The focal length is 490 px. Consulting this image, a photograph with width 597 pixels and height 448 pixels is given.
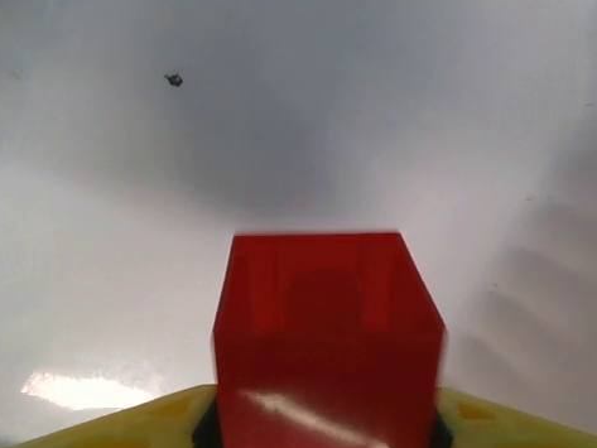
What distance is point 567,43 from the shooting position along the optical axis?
0.401ft

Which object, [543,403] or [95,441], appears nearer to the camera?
[95,441]

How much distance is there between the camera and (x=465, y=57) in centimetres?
12.4

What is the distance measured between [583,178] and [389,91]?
0.194ft

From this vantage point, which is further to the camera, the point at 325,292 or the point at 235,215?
the point at 235,215

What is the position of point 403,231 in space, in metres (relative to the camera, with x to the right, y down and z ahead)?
(0.029, 0.002, 0.137)

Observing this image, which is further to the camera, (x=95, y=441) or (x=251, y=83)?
(x=251, y=83)

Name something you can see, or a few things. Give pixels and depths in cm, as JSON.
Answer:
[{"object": "red lego", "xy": [328, 371], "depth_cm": 7.1}]

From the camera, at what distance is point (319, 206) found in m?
0.13

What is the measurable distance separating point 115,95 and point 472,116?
9.0cm

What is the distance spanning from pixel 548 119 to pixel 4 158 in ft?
0.45

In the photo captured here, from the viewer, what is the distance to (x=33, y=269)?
121 mm

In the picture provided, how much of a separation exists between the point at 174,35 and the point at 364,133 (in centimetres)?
5.1

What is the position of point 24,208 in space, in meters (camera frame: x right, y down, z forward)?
(-0.064, -0.004, 0.117)

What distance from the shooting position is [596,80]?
0.12 meters

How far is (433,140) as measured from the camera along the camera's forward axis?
13.0 cm

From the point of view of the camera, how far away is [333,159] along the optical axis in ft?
0.42

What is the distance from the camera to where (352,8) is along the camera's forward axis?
115 millimetres
